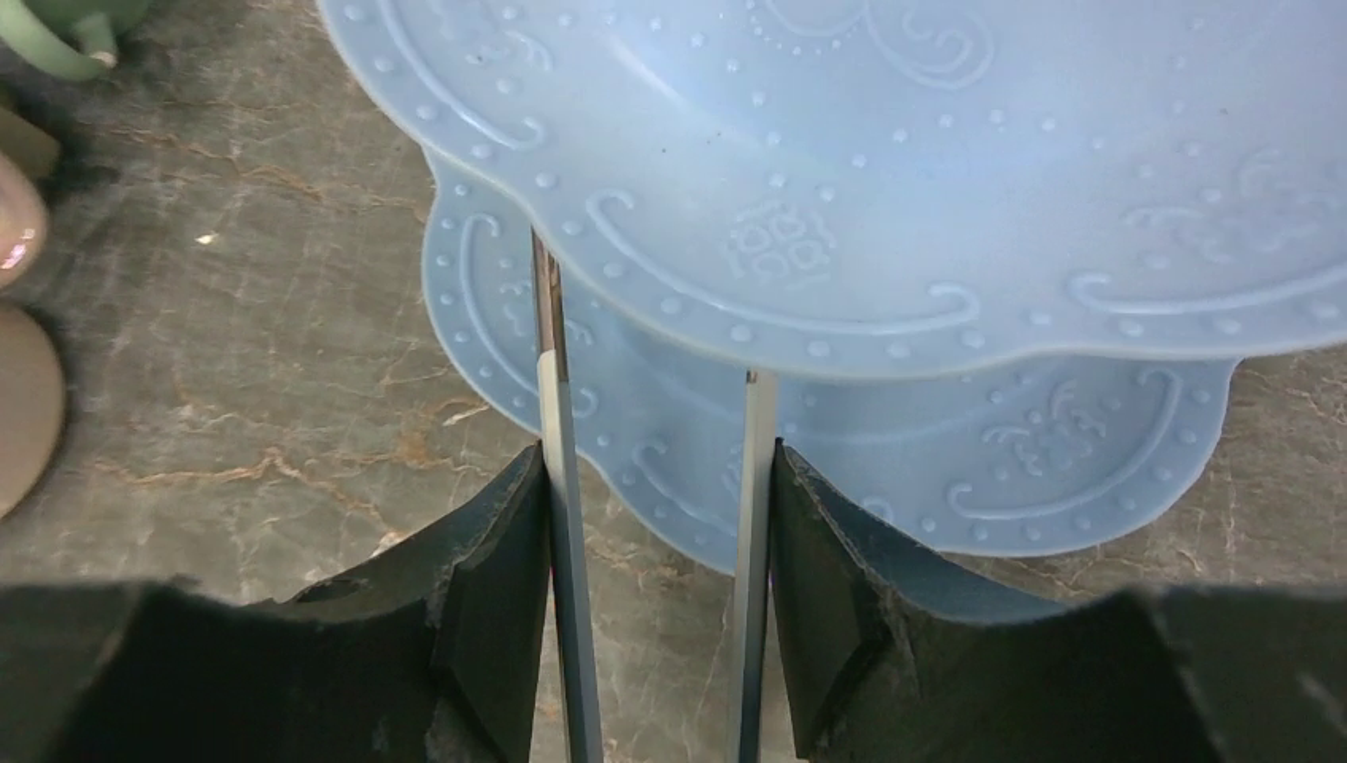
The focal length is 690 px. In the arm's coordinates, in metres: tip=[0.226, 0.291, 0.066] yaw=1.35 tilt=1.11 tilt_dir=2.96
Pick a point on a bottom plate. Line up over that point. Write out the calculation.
Bottom plate: at (1022, 460)
Where the gripper would land: (676, 477)
Gap right in the picture ≈ 0.094 m
Gap up in the picture ≈ 0.005 m
Picture right, in the arm's axes = (cos(yaw), sin(yaw)) = (cos(1.35), sin(1.35)) = (0.219, 0.976)
Picture up, in the arm's axes = (-sin(yaw), cos(yaw)) = (-0.976, 0.219)
Move = gap right × picture right + gap up × picture up = 0.094 × (0.219, 0.976) + 0.005 × (-0.976, 0.219) = (0.016, 0.093) m
Goal = tip + move = (0.226, 0.291) + (0.016, 0.093) = (0.242, 0.384) m
Length of the move = √(0.016² + 0.093²) = 0.094 m
Already lined up (within 0.02 m)? 0.094 ≥ 0.02, so no
